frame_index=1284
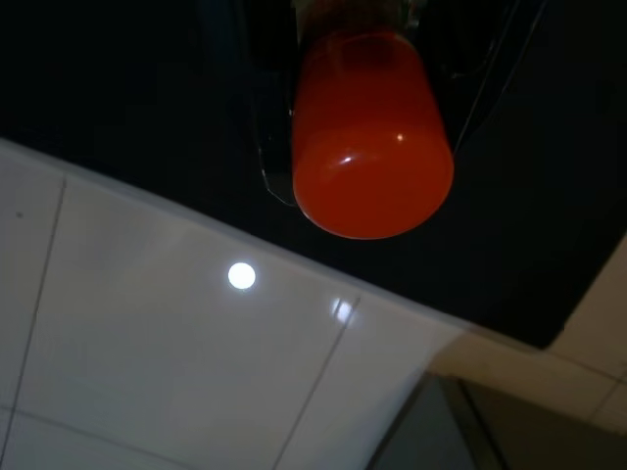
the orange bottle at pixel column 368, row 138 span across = 2.6 centimetres.
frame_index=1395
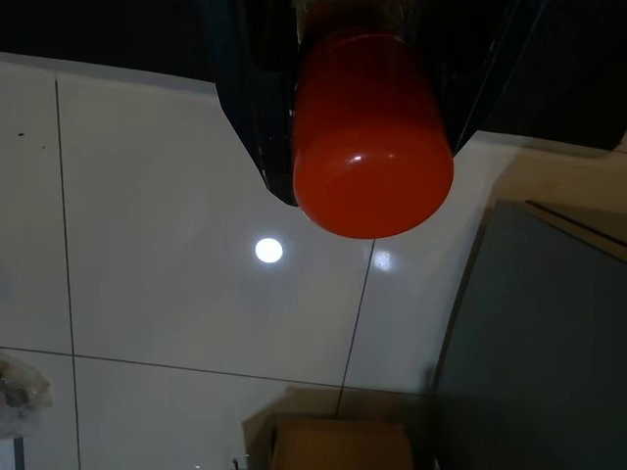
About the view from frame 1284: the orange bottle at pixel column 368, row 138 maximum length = 3.8 centimetres.
